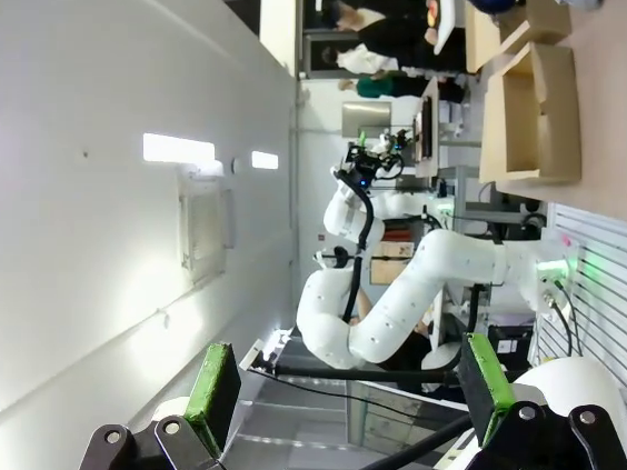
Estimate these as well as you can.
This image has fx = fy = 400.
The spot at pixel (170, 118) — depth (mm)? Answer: roughly 2798 millimetres
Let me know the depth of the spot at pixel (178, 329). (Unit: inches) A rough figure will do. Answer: roughly 114 inches
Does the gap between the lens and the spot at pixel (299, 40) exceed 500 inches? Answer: no
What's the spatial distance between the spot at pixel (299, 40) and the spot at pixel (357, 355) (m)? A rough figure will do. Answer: roughly 6.01 metres
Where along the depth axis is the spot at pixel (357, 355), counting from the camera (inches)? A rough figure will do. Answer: roughly 37 inches
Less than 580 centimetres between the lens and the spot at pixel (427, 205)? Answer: yes
